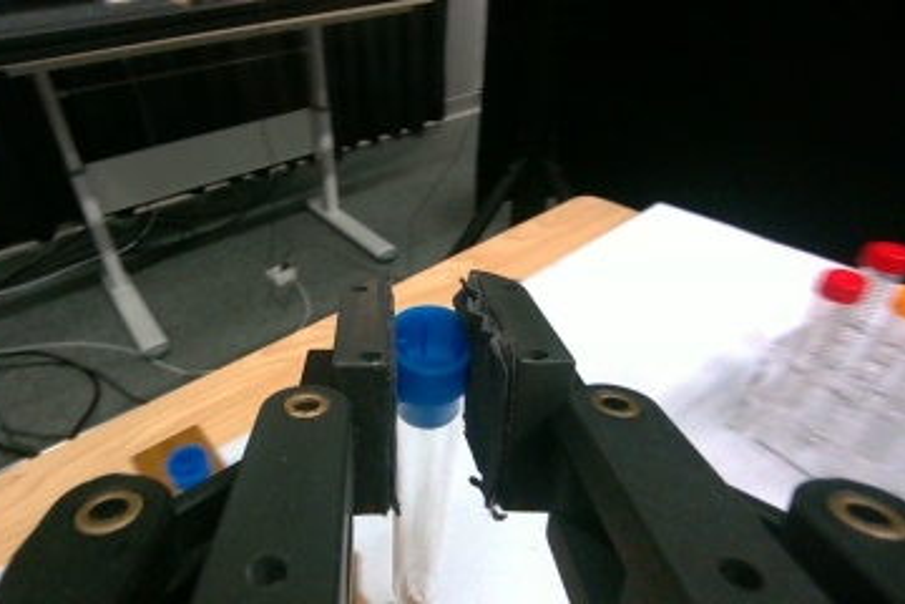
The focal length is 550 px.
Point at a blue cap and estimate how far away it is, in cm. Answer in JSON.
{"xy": [431, 330], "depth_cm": 9.9}
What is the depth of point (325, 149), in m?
1.790
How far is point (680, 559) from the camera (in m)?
0.047
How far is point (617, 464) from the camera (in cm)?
6.0
